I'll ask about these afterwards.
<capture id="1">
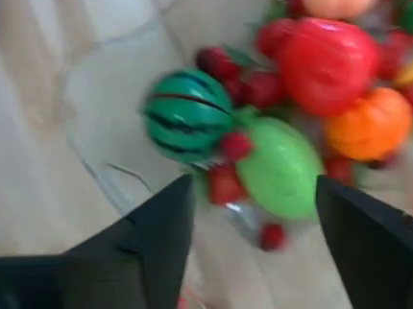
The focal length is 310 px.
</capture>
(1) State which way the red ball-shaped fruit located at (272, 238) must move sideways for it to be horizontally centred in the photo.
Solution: left
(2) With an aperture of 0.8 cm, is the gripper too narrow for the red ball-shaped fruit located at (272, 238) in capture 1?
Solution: yes
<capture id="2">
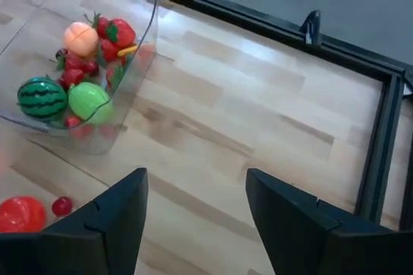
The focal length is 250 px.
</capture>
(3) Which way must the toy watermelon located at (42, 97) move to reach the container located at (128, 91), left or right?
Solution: right
